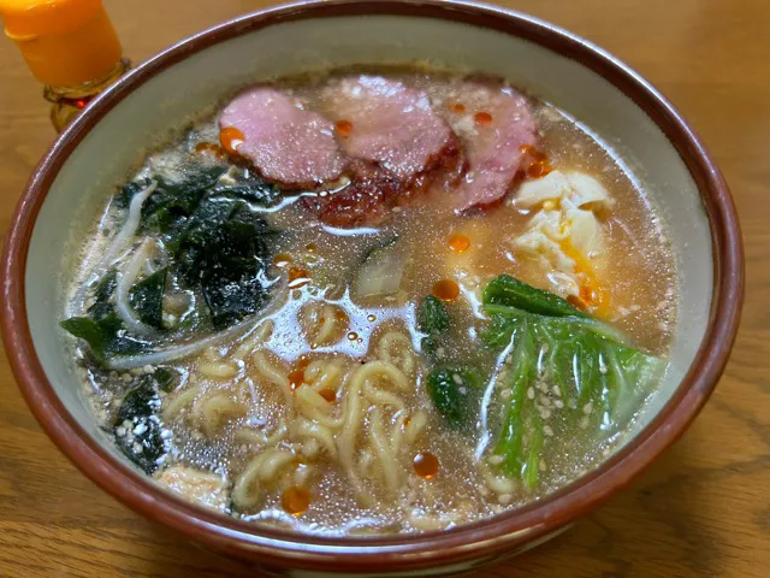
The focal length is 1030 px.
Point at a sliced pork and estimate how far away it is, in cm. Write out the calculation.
Position in the image: (390, 125)
Edge pixels: (327, 87), (446, 161)
Size in the image = sqrt((446 - 327)**2 + (161 - 87)**2) = 140 px
Real size ~ 4.1 cm
Depth = focal length * real size / size in the image = 1030 * 4.1 / 140 = 30.2 cm
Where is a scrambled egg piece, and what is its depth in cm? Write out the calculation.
Position in the image: (567, 235)
Edge pixels: (551, 172), (586, 308)
Size in the image = sqrt((586 - 551)**2 + (308 - 172)**2) = 140 px
Real size ~ 3.7 cm
Depth = focal length * real size / size in the image = 1030 * 3.7 / 140 = 27.2 cm
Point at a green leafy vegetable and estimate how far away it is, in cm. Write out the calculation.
Position in the image: (560, 363)
Edge pixels: (533, 288), (535, 483)
Size in the image = sqrt((535 - 533)**2 + (483 - 288)**2) = 195 px
Real size ~ 4.8 cm
Depth = focal length * real size / size in the image = 1030 * 4.8 / 195 = 25.4 cm
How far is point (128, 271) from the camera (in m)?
0.270
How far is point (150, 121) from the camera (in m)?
0.295
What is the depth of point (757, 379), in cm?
26.8
